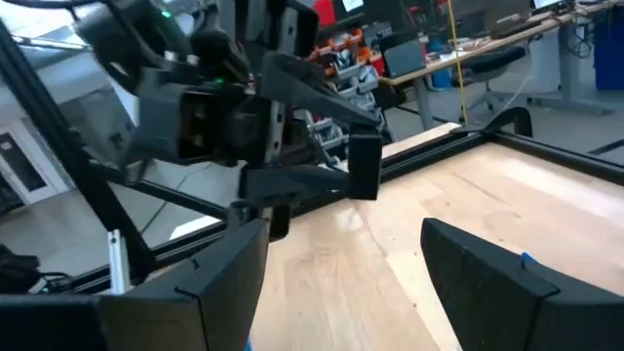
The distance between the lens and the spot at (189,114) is 0.19 m.
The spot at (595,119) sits 2.17 m from the camera.
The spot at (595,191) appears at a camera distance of 0.39 m.
